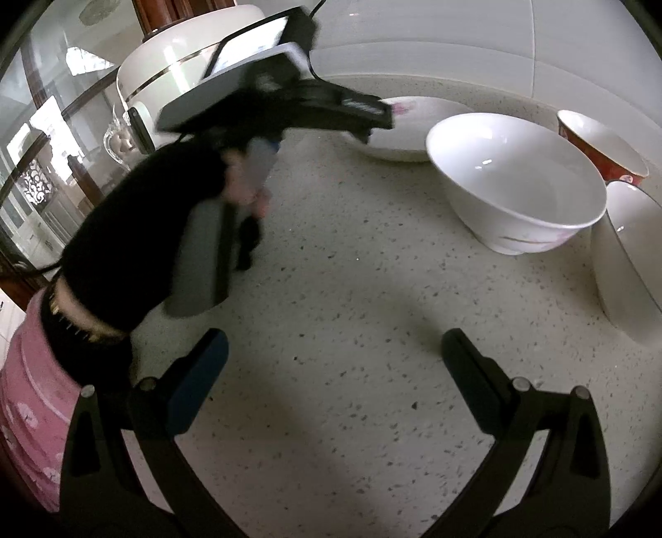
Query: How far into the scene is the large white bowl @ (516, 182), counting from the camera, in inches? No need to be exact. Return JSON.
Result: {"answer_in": 5}
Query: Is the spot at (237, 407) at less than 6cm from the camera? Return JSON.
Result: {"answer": false}
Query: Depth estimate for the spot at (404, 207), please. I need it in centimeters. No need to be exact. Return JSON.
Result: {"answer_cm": 17}
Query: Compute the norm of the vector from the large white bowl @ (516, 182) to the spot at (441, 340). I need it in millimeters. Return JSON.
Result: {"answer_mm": 121}
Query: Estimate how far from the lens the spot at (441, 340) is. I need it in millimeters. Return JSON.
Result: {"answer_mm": 107}
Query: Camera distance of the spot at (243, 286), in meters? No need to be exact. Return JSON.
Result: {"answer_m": 0.16}
